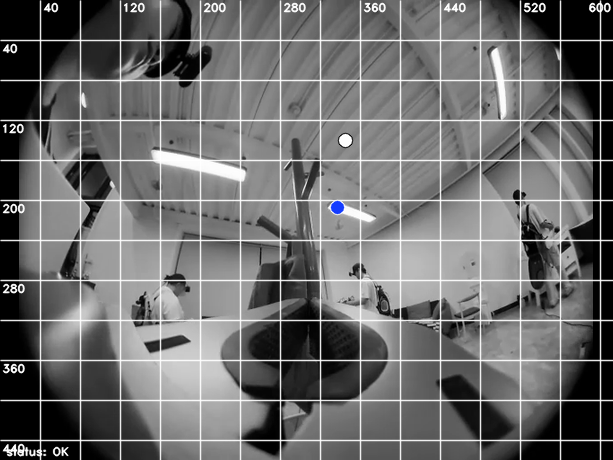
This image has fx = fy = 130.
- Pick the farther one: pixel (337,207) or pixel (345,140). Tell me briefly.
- Pixel (337,207) is further.
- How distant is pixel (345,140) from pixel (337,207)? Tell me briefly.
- Around 1.17m.
